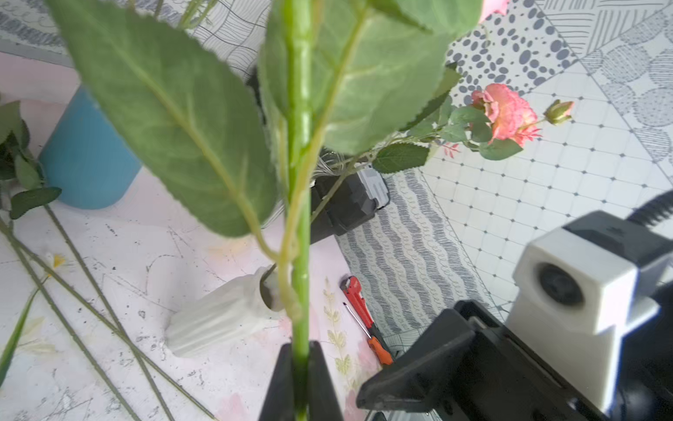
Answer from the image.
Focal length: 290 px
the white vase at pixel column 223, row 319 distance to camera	11.7 in
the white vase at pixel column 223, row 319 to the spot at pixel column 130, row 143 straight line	10.9 in
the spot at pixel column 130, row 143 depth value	2.3 in
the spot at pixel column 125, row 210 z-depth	14.8 in
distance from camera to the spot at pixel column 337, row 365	23.7 in
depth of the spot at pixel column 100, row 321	12.1 in
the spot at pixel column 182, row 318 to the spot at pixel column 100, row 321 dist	3.5 in
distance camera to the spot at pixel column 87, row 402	10.9 in
